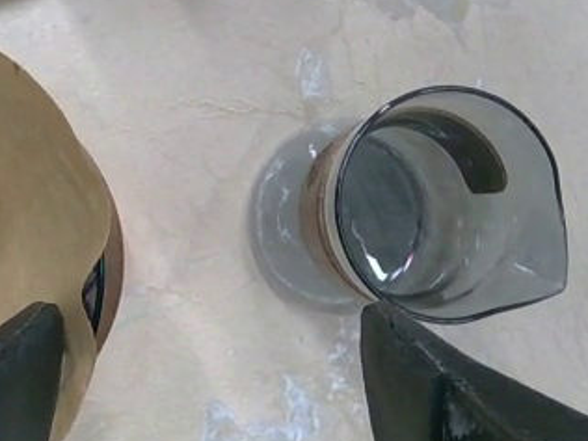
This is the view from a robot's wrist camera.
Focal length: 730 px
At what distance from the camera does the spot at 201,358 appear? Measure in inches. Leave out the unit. 13.3
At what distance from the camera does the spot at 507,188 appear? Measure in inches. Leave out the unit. 10.0
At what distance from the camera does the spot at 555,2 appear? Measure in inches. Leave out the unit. 14.9
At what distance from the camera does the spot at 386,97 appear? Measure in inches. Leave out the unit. 14.2
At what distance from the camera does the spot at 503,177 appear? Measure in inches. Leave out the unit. 10.1
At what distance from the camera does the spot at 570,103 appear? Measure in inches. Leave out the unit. 14.9
